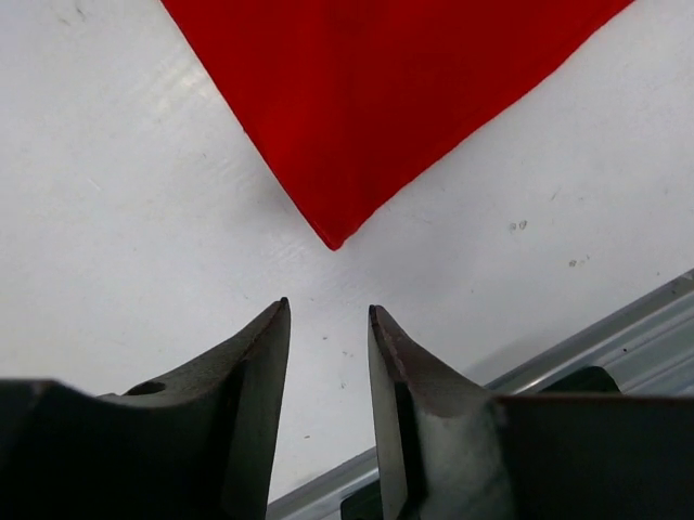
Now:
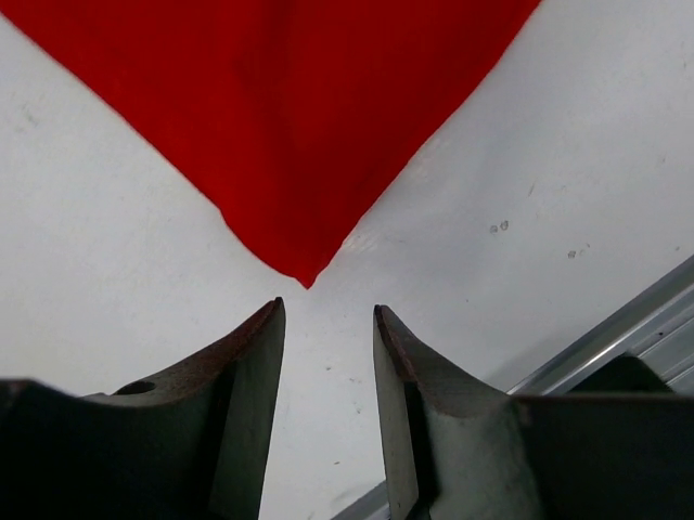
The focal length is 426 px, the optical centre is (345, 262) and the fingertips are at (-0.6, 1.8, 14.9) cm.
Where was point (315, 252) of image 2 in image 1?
[349, 216]
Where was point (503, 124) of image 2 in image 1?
[544, 129]
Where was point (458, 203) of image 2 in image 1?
[488, 195]
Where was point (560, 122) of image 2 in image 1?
[592, 139]
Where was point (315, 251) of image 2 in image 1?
[349, 215]
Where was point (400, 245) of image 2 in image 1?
[426, 225]
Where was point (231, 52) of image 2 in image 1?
out of view
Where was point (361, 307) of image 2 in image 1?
[373, 281]
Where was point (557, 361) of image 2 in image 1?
[533, 363]
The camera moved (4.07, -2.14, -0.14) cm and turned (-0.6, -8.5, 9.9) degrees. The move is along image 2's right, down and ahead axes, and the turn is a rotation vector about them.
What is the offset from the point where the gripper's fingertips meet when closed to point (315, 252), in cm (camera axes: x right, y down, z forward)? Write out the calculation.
In image 1: (349, 216)
Lens distortion: small
Without the rotation = (349, 216) rotated by (0.6, 8.5, -9.9) degrees = (404, 205)
Shift in x = 404 - 315 = 89 px
Pixels from centre = 404 - 345 = 59 px
Depth = (focal length * move right - pixels from centre * move ahead) / shift = (426 * 4.07 - 59 * (-0.14)) / 89 = (1733.82 - (-8.26)) / 89 = 1742.08 / 89 = 19.6 cm
Right of the camera = (x - centre x) * depth / focal length = (315 - 345) * 19.6 / 426 = -1.4 cm
Down from the camera = (y - centre y) * depth / focal length = (252 - 262) * 19.6 / 426 = -0.5 cm
From the fingertips = (right, down, depth) - fingertips = (-1.4, -0.5, 19.6) - (-0.6, 1.8, 14.9) = (-0.8, -2.3, 4.7) cm
If I closed now, would that point be between the fingertips? no
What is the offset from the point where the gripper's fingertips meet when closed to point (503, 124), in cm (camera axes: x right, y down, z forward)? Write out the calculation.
In image 1: (544, 129)
Lens distortion: small
Without the rotation = (544, 129) rotated by (0.6, 8.5, -9.9) degrees = (598, 72)
Shift in x = 598 - 503 = 95 px
Pixels from centre = 598 - 345 = 253 px
Depth = (focal length * move right - pixels from centre * move ahead) / shift = (426 * 4.07 - 253 * (-0.14)) / 95 = (1733.82 - (-35.42)) / 95 = 1769.24 / 95 = 18.6 cm
Right of the camera = (x - centre x) * depth / focal length = (503 - 345) * 18.6 / 426 = 6.9 cm
Down from the camera = (y - centre y) * depth / focal length = (124 - 262) * 18.6 / 426 = -6.0 cm
From the fingertips = (right, down, depth) - fingertips = (6.9, -6.0, 18.6) - (-0.6, 1.8, 14.9) = (7.5, -7.8, 3.7) cm
If I closed now, would that point be between the fingertips? no
